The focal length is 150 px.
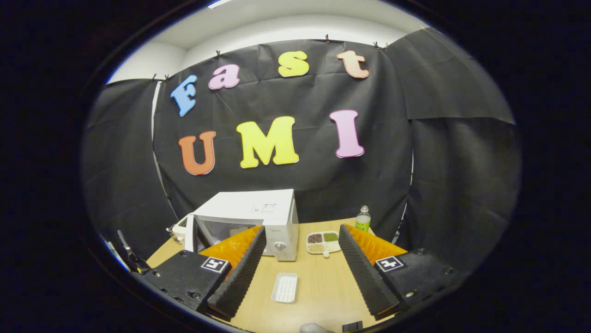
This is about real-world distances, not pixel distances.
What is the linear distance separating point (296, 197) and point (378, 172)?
52.5 centimetres

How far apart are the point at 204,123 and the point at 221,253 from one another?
98.6 cm

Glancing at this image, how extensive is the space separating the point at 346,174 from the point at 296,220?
1.345 feet

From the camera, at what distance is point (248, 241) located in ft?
0.355

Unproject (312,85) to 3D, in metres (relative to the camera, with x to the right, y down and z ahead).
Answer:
(0.084, -0.562, 0.730)

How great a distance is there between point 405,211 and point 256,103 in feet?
4.324

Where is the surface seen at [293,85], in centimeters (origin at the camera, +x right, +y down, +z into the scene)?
(-2.7, -56.1, 73.2)

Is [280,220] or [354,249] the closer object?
[354,249]

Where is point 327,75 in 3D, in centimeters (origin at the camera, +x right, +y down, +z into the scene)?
(17.3, -64.0, 69.6)

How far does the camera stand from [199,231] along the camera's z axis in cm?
47.1

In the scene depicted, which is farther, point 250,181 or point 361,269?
point 250,181

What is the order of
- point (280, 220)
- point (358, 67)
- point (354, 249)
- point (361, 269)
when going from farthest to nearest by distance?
point (358, 67) → point (280, 220) → point (354, 249) → point (361, 269)

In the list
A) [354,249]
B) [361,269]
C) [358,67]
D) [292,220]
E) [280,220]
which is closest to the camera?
[361,269]

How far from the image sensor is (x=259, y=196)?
66.1cm

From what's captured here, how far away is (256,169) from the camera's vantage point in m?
0.856

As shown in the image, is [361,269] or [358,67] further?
[358,67]

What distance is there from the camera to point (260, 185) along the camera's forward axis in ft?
2.869

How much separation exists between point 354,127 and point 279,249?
760 mm

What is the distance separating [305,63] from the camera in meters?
0.687

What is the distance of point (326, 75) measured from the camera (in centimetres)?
69.7

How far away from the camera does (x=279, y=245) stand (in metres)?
0.440

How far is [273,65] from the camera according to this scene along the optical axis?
2.277 feet

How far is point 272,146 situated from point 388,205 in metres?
0.869
